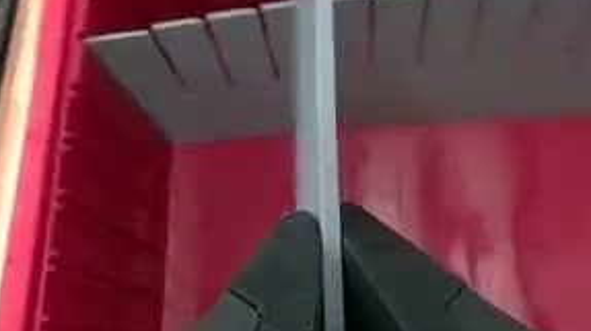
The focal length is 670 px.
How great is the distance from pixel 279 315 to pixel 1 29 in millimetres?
620

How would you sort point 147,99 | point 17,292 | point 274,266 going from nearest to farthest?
point 274,266, point 17,292, point 147,99

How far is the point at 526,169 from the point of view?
51.2 cm

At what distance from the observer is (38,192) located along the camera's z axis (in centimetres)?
34.9

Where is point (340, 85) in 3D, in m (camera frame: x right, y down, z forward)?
(0.032, -0.058, 0.479)

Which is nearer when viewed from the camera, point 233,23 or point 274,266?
point 274,266

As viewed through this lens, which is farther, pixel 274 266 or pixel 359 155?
pixel 359 155

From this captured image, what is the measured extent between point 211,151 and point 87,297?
17.5 centimetres

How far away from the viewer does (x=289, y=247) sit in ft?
0.284

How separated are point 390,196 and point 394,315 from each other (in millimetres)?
450

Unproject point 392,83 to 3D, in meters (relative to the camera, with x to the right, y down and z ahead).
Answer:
(0.068, -0.059, 0.476)

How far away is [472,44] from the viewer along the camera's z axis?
17.07 inches

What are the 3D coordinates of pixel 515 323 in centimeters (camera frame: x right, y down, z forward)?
(2.2, 1.6, 6.8)

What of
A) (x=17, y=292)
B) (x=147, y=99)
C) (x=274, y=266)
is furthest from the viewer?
(x=147, y=99)

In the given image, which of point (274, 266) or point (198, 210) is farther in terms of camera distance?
point (198, 210)

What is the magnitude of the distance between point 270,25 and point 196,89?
0.086m

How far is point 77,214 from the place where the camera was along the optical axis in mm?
379

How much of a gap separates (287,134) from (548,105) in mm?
198

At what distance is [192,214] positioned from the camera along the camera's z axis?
51.5cm

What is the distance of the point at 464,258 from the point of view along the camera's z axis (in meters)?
0.497

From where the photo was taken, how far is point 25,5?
0.617m

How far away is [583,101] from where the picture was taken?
0.497 m
